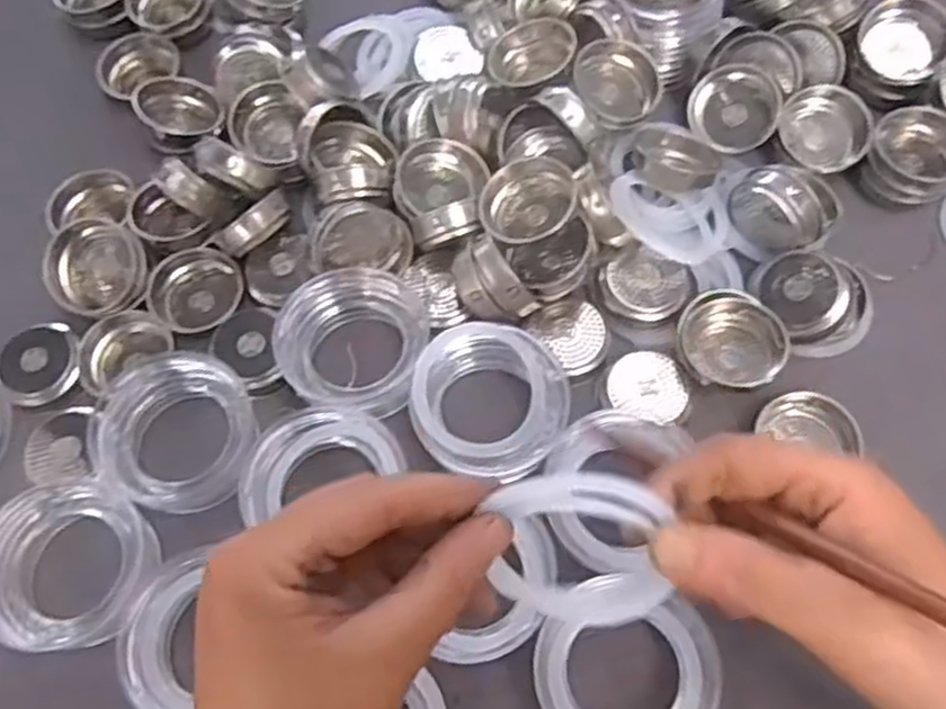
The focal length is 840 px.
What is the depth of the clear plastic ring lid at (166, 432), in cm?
37.6
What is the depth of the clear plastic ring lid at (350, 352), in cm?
38.8
